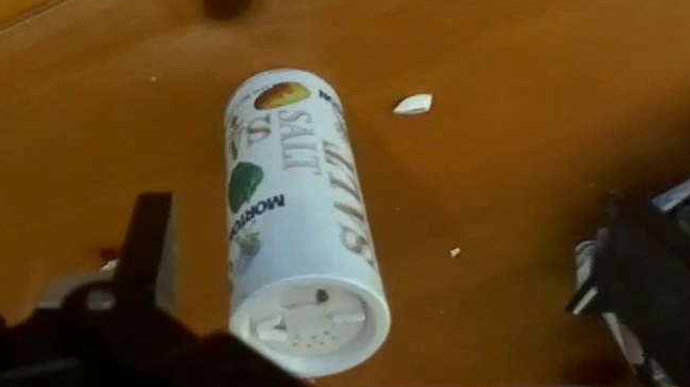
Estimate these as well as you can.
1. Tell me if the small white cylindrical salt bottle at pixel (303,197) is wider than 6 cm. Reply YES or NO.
NO
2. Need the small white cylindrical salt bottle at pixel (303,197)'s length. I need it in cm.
9.6 cm
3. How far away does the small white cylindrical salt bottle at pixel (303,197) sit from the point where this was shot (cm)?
21.5 cm
